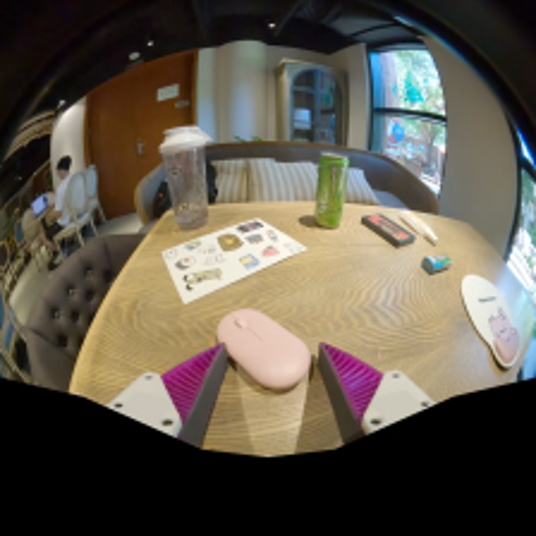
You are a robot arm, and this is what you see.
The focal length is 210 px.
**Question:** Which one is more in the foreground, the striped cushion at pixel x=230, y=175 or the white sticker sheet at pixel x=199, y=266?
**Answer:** The white sticker sheet.

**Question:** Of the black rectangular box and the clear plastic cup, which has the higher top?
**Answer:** The clear plastic cup.

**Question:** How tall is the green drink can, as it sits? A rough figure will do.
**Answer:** ~144mm.

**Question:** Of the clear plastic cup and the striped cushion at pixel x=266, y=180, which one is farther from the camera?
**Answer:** The striped cushion.

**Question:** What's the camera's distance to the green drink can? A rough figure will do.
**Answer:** ~369mm.

